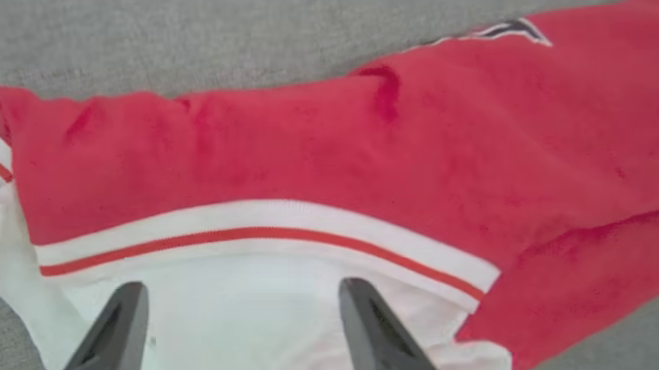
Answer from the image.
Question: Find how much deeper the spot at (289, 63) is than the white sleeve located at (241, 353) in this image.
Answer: 3.3 centimetres

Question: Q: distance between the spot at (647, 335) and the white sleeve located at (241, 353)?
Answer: 17.4 centimetres

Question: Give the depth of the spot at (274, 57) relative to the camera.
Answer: 18.0 centimetres

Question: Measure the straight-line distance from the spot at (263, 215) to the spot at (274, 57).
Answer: 6.2 centimetres

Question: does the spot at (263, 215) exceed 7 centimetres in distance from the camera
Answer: Yes

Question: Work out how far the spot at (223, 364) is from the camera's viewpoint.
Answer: 14.6 centimetres

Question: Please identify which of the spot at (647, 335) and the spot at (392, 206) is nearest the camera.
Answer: The spot at (392, 206)

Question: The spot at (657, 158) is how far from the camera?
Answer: 20.8 centimetres

